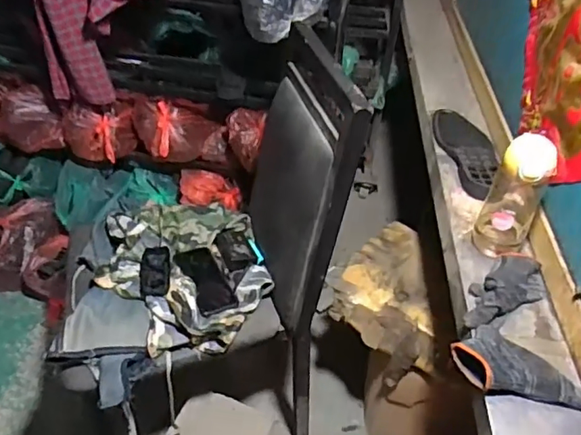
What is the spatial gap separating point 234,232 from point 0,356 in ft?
2.598

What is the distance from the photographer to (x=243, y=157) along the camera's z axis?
142.3cm

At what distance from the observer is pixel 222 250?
1121mm

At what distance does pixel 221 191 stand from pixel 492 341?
1.079m

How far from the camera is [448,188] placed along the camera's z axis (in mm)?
963

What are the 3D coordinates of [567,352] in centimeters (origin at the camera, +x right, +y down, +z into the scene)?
(36.4, 17.8, 69.5)

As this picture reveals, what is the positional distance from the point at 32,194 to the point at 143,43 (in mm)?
610

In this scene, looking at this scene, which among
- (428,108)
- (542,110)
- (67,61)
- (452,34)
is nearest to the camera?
(542,110)

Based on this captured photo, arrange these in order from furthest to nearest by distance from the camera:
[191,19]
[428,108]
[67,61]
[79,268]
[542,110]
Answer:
1. [191,19]
2. [67,61]
3. [428,108]
4. [79,268]
5. [542,110]

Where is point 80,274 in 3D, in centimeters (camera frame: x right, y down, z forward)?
(-43.0, 11.7, 108.0)

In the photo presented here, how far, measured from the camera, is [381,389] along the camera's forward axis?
3.910 feet

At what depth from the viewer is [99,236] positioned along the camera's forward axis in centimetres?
114.9

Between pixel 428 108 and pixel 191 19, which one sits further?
pixel 191 19

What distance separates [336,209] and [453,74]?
0.678 meters

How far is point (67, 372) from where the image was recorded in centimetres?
92.7

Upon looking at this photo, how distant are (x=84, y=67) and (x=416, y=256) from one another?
96.7 centimetres

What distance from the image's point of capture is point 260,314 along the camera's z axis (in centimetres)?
104.0

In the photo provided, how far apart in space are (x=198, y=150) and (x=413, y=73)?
2.187 feet

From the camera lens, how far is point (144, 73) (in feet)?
5.605

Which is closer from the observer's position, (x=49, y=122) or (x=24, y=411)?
(x=24, y=411)

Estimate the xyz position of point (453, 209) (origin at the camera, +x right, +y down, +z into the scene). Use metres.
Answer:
(0.284, -0.014, 0.921)

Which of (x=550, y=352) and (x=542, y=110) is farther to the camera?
(x=542, y=110)

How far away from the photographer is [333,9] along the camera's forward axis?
123.9 centimetres
